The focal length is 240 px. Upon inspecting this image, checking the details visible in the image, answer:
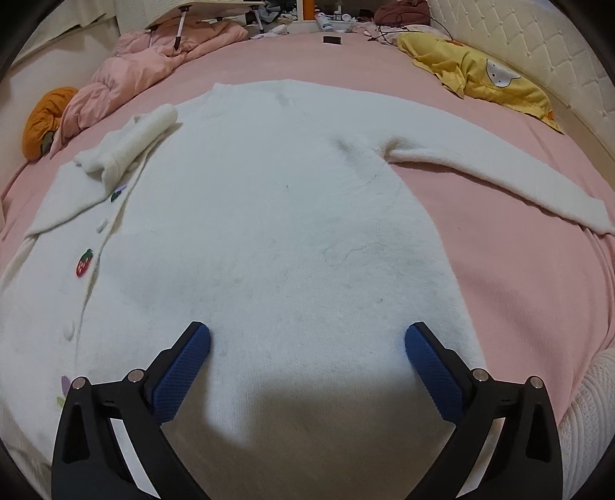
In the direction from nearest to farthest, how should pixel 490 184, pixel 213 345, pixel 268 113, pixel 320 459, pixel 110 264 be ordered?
pixel 320 459 → pixel 213 345 → pixel 110 264 → pixel 490 184 → pixel 268 113

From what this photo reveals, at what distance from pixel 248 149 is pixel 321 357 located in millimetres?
171

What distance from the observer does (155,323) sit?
106 mm

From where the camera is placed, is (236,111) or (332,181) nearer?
(332,181)

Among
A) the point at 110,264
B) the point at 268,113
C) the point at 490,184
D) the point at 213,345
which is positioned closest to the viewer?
the point at 213,345

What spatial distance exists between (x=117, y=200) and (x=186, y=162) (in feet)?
0.25

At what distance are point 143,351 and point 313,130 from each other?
21.3 centimetres

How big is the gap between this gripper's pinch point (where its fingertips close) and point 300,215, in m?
0.06

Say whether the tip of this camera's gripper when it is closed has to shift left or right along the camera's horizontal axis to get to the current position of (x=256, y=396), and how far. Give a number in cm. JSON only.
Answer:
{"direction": "left", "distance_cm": 2.3}

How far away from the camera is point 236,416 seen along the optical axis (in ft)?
0.28

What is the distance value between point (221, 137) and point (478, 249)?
23.9cm

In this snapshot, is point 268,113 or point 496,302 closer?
point 496,302

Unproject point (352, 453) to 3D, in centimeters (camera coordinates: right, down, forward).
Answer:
(2.0, 8.4, 7.5)

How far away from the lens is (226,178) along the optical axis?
0.17 m

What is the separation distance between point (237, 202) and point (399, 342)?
0.13 meters

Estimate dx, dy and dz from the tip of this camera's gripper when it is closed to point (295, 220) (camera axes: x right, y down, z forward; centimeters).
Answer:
(-0.7, -5.8, 0.8)

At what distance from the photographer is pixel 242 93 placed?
0.26 meters

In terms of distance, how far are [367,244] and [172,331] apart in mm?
112

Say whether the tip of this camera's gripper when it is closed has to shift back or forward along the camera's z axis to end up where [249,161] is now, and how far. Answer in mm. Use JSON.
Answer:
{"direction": "forward", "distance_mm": 46}

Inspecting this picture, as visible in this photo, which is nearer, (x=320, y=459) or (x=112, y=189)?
(x=320, y=459)

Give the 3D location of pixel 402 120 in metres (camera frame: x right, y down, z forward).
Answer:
(0.102, -0.146, 0.206)

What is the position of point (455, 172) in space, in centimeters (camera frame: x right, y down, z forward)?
(13.1, -7.5, 16.8)

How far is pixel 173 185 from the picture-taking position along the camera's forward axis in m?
0.17

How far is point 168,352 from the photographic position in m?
0.08

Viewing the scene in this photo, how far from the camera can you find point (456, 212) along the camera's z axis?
14.5cm

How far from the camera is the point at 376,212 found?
130 millimetres

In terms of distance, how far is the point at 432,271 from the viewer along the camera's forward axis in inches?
4.21
